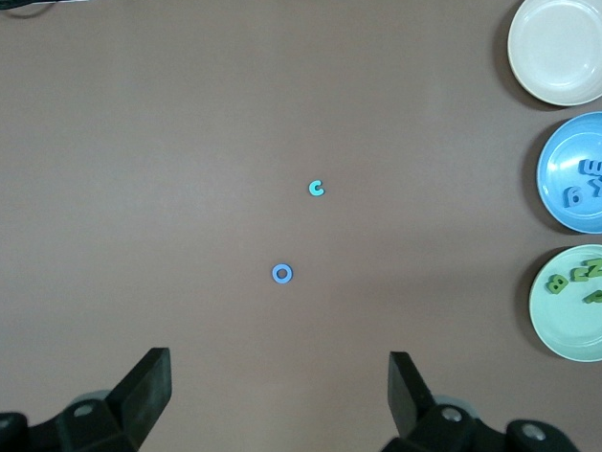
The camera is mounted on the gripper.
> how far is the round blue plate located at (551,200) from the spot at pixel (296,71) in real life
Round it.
Just about 48 cm.
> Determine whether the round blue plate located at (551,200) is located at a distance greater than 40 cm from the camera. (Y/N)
Y
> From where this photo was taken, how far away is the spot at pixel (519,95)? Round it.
The spot at pixel (519,95) sits about 62 cm away.
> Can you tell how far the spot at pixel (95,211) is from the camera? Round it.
It's roughly 63 cm from the lens.
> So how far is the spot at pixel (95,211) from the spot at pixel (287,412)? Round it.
Looks like 48 cm.
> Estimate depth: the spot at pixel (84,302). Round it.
I'd estimate 63 cm.
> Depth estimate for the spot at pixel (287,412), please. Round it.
64 cm from the camera.
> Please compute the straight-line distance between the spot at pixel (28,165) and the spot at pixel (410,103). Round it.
Straight line: 65 cm.
